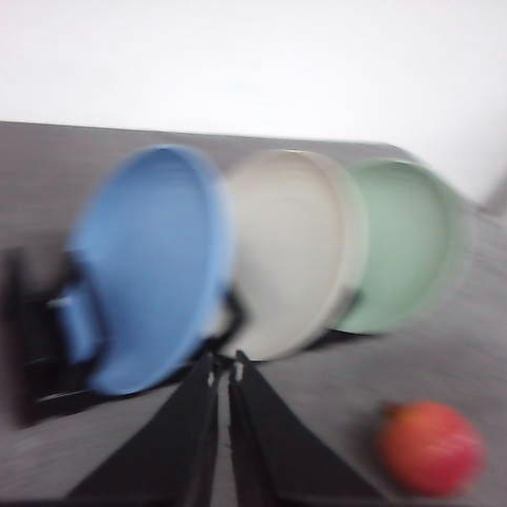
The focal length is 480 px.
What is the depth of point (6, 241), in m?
0.517
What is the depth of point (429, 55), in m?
1.005
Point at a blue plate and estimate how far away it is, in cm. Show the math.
Pixel: (150, 242)
Endpoints: (130, 391), (164, 146)
Span in pixels = √((164 - 130)² + (391 - 146)²) = 247 px
Actual span ≈ 20.0 cm
Depth = focal length × actual span / span in pixels = 480 × 20.0 / 247 = 38.9 cm
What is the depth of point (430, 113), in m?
1.135
